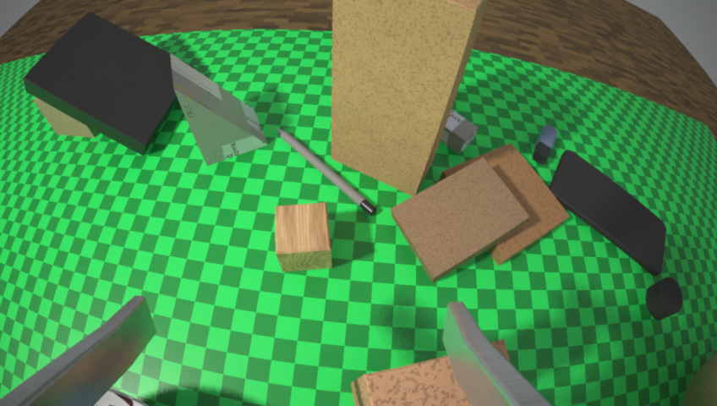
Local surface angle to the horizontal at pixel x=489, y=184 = 14 degrees
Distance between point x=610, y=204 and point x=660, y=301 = 11.3 cm
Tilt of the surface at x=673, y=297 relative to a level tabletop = 0 degrees
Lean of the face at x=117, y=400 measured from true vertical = 32 degrees
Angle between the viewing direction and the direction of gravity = 32 degrees
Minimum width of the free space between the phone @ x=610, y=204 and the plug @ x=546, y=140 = 1.5 cm
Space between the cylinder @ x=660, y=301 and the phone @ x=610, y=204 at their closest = 1.0 cm
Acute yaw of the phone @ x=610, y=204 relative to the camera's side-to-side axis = 38 degrees
